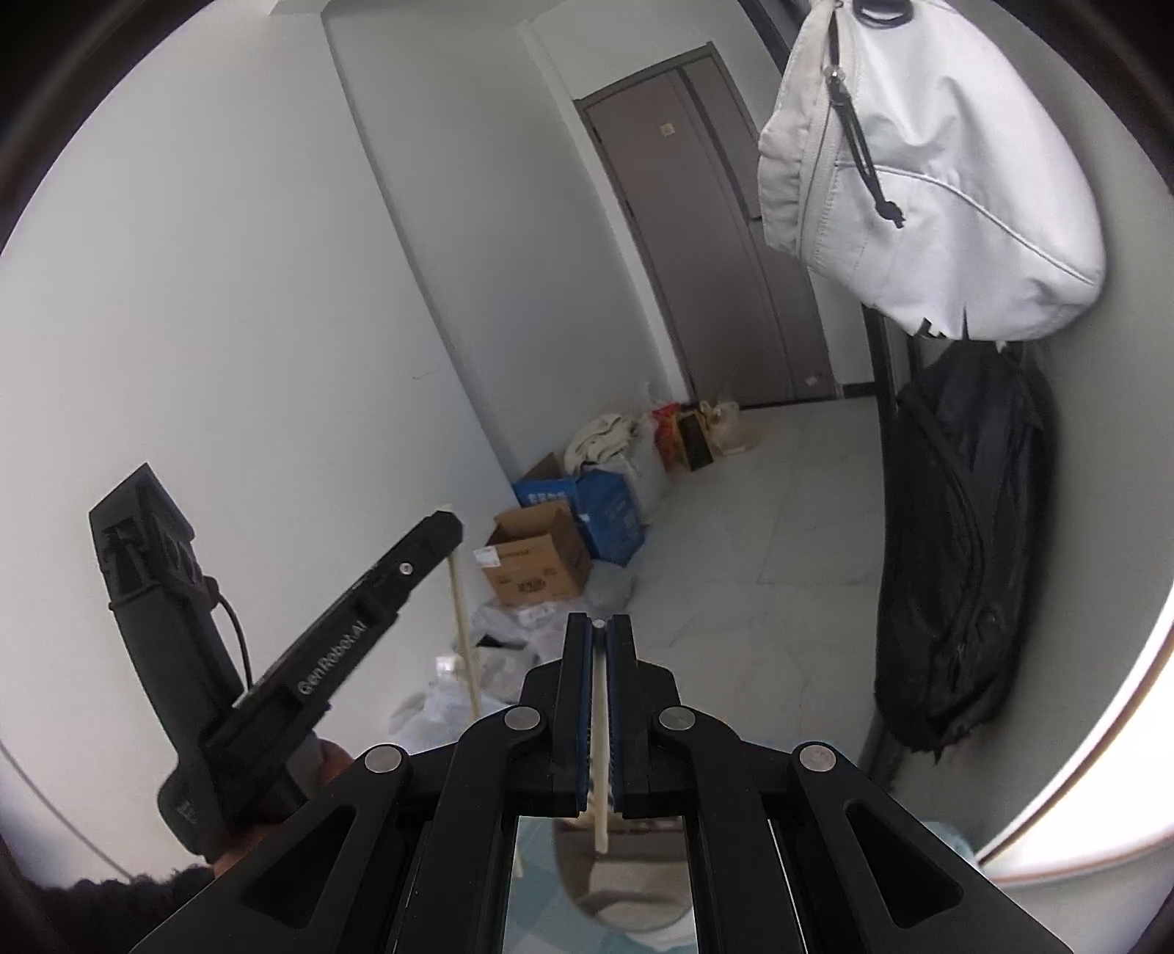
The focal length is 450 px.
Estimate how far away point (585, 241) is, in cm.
188.8
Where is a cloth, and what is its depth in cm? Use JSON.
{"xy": [601, 439], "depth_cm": 148.5}
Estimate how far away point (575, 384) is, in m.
1.805
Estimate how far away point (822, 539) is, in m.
1.260
